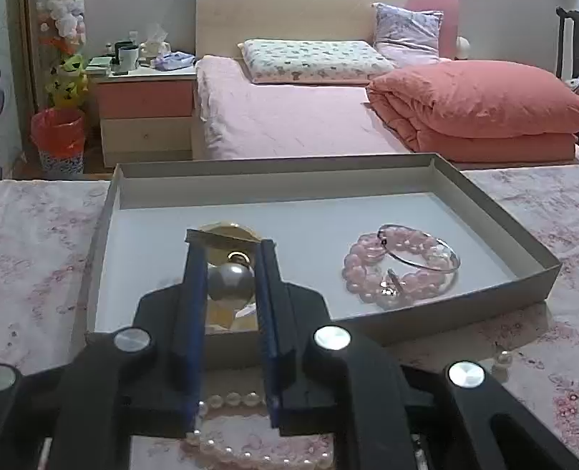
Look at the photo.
Input: For my depth test, please say which of pixel (6, 227) and pixel (285, 13) is the farther object. Reply in plain English.
Output: Pixel (285, 13) lies farther out.
Input: From where the camera stands, is pixel (375, 317) or pixel (61, 251) closer? Reply in plain English.
Output: It's pixel (375, 317).
Input: How far is pixel (154, 93) from me, looking through this camera? Reply in plain English.
Output: About 177.9 centimeters.
Input: Pixel (376, 261): more than 50 centimeters from the lens or not?
Output: No
